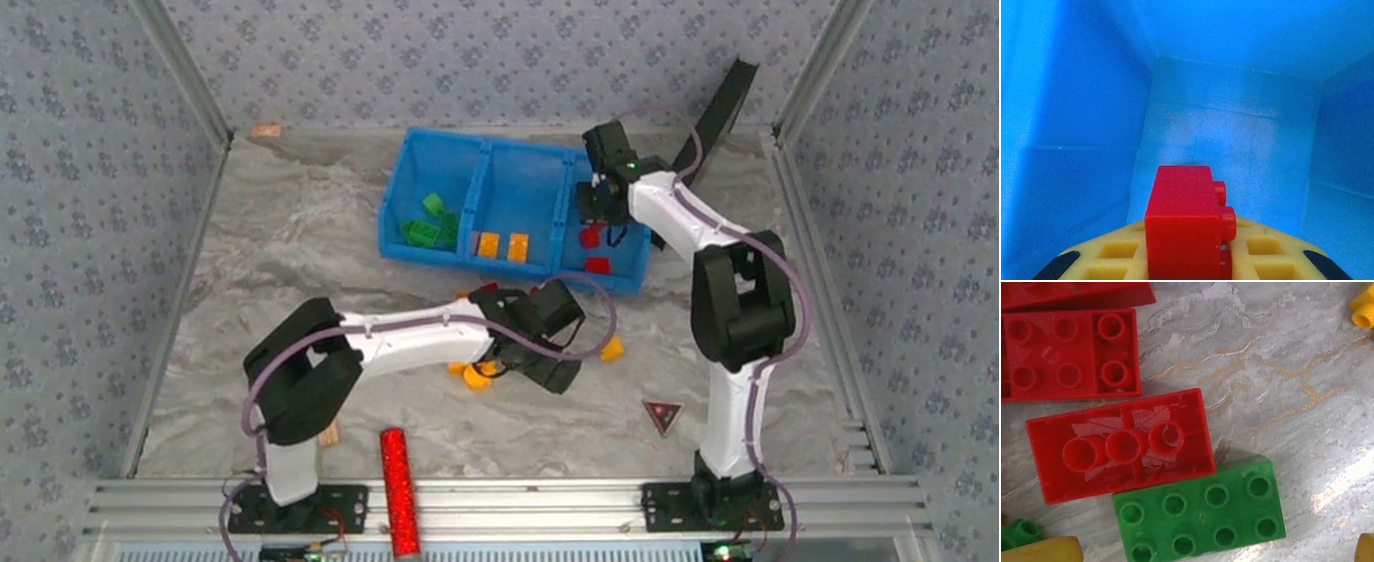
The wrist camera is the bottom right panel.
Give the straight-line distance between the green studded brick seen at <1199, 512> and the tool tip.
2.0 centimeters
